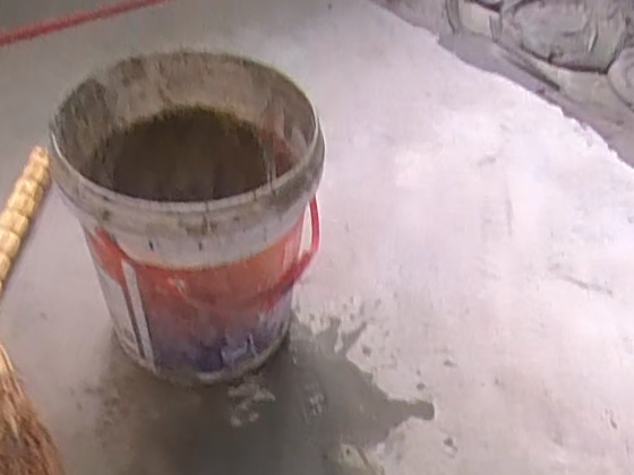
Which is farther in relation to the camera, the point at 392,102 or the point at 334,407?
the point at 392,102

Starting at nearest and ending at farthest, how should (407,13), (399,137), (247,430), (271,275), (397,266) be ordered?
(271,275) → (247,430) → (397,266) → (399,137) → (407,13)

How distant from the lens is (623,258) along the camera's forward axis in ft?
3.639

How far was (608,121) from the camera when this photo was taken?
49.89 inches

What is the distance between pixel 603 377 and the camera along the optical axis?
96.5 cm

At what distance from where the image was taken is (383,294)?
102.8 cm

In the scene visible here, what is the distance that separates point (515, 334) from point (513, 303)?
0.181ft

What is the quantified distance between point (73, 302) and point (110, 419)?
0.591ft

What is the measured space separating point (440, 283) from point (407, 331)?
0.108 meters

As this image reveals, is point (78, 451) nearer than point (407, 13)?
Yes

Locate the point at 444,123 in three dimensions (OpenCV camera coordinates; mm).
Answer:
(242, -216, 1259)

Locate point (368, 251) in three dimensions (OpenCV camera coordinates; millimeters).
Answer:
(83, 23, 1068)

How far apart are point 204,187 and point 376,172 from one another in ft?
1.286

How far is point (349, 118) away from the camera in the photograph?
1220 mm

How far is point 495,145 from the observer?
1.241 meters

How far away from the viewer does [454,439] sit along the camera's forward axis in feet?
2.944

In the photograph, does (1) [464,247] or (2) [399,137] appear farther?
(2) [399,137]

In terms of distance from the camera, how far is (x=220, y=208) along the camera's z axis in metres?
0.644

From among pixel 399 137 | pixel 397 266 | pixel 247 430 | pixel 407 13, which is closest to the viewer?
pixel 247 430

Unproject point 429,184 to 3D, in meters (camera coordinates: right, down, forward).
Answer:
(0.207, -0.097, 1.214)

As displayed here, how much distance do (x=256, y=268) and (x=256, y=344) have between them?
17.1cm

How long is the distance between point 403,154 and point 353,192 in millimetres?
144

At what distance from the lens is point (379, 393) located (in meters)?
0.929
